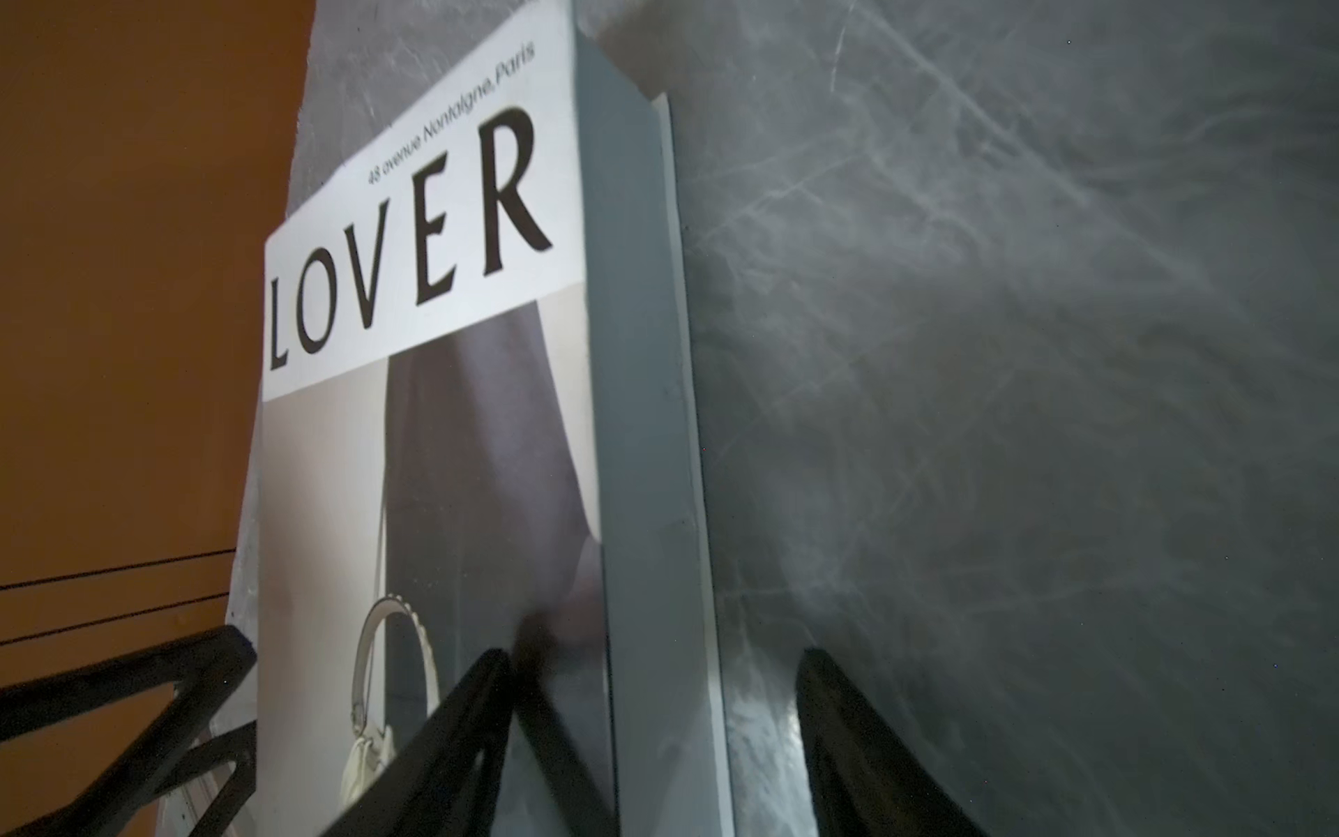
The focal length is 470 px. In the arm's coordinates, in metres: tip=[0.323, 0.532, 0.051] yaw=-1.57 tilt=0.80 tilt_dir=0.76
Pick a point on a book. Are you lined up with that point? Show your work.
Book: at (481, 466)
Where the gripper would land, going straight down: (648, 674)
Error right in the picture ≈ -0.034 m
Error up in the picture ≈ 0.038 m
Picture right, in the arm's axes = (cos(yaw), sin(yaw)) = (cos(-1.57), sin(-1.57)) = (0.001, -1.000)
Picture up, in the arm's axes = (-sin(yaw), cos(yaw)) = (1.000, 0.001)
Move = error right × picture right + error up × picture up = -0.034 × (0.001, -1.000) + 0.038 × (1.000, 0.001) = (0.038, 0.034) m
New position = tip + move = (0.323, 0.532) + (0.038, 0.034) = (0.361, 0.566) m
Distance to move = √(0.038² + 0.034²) = 0.051 m
Lined up (within 0.02 m)? 0.051 ≥ 0.02, so no
